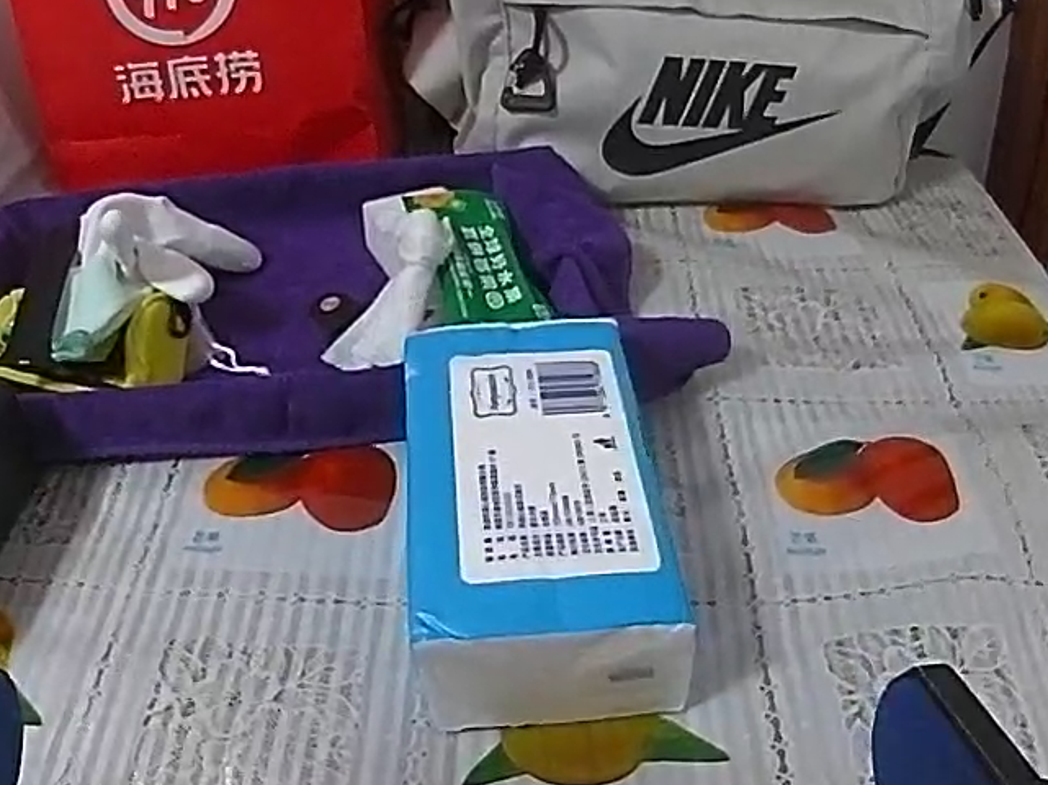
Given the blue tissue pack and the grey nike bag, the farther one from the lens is the grey nike bag.
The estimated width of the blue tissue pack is 8.6 centimeters.
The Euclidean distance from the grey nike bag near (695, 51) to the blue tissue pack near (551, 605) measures 37.4 centimeters.
